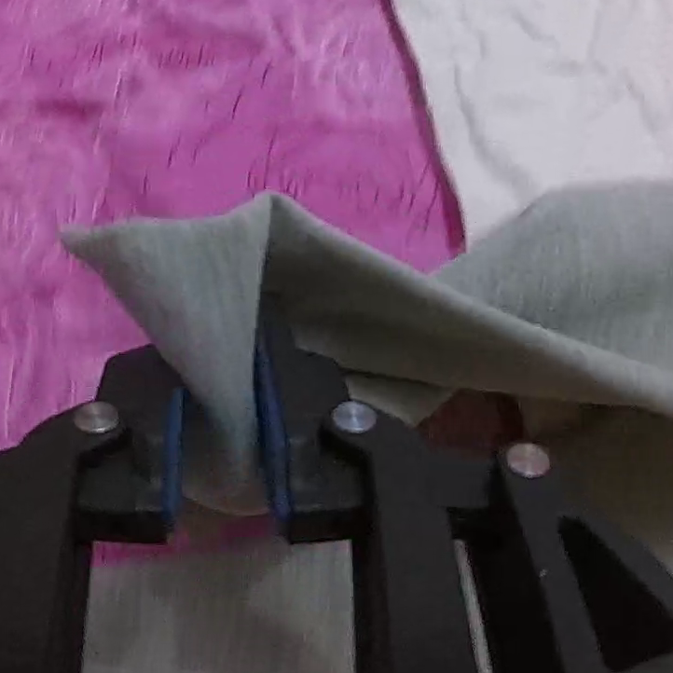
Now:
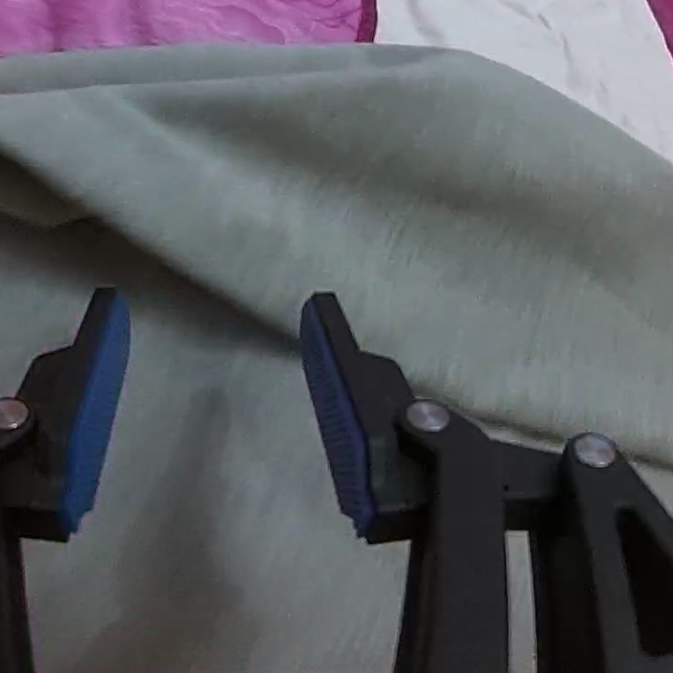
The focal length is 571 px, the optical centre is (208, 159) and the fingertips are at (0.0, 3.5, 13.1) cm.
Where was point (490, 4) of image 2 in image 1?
[544, 82]
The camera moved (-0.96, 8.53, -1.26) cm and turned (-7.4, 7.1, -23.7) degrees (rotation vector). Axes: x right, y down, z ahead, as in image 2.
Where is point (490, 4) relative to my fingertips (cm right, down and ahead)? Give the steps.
Match in image 1: (544, 82)
Lens distortion: too large to triangulate
Depth ≈ 29.6 cm
Right of the camera ≈ 16.5 cm
Down from the camera ≈ -9.1 cm
From the fingertips = (right, down, depth) - fingertips = (16.5, -9.1, 29.6) - (0.0, 3.5, 13.1) = (16.5, -12.6, 16.5) cm
If I closed now, would that point be between the fingertips? no
